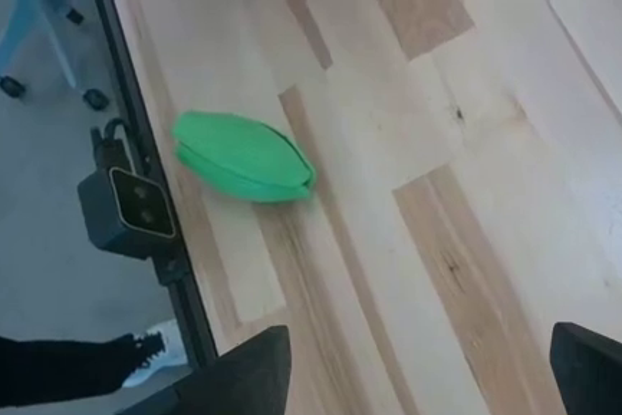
Input: To grasp the light green ribbed toy fruit seen at column 234, row 150, what opening width is needed?
Output: 0.046 m
Input: What's the biggest dimension of the light green ribbed toy fruit seen at column 234, row 150?
Output: 0.086 m
